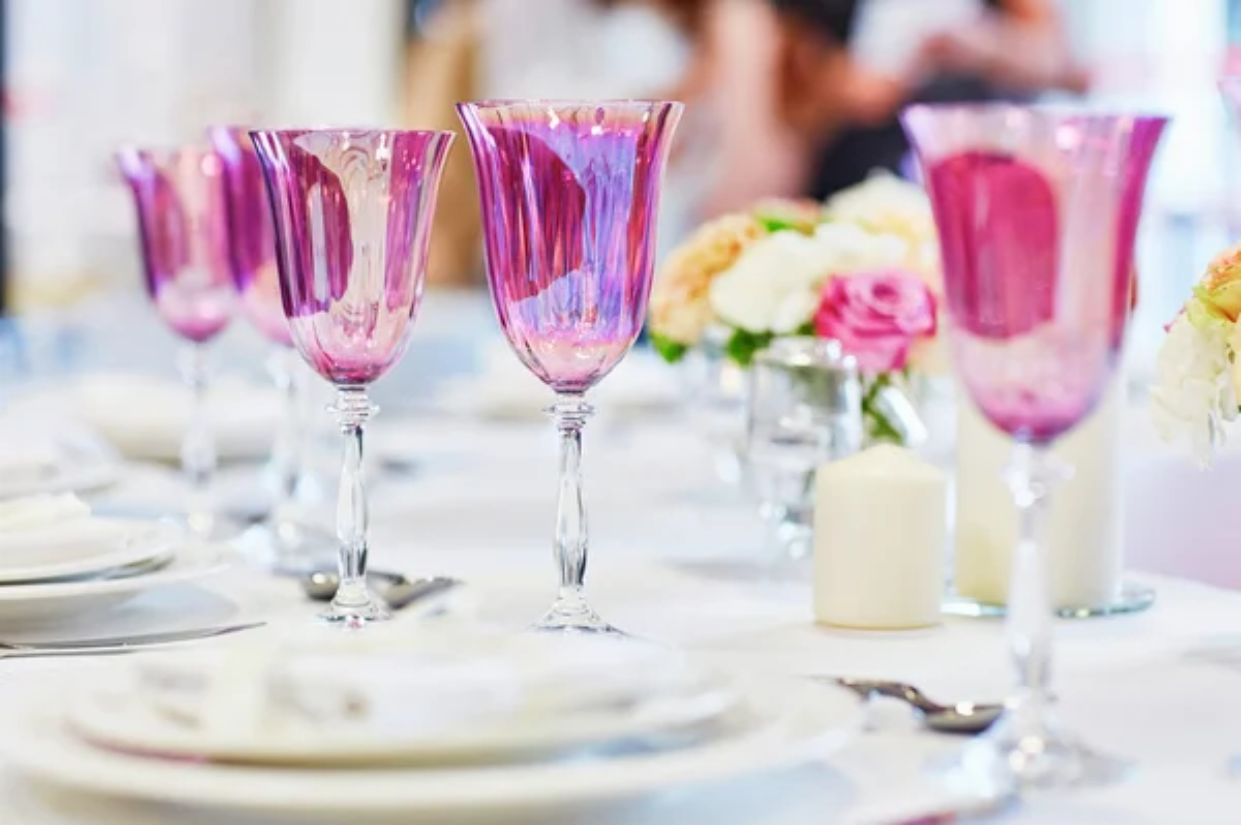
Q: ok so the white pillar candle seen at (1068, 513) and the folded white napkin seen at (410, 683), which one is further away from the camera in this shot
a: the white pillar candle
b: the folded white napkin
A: a
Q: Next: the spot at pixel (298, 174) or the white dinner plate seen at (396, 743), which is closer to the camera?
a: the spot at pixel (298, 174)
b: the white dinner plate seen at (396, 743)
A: b
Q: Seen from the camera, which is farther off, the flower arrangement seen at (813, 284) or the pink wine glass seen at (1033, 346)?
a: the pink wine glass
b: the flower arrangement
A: b
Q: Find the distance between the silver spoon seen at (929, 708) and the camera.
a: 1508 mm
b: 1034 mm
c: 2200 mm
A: b
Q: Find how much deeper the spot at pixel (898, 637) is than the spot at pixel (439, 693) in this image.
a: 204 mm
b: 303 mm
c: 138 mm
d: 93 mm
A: b
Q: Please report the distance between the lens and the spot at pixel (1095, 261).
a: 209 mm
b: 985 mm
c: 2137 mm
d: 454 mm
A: b
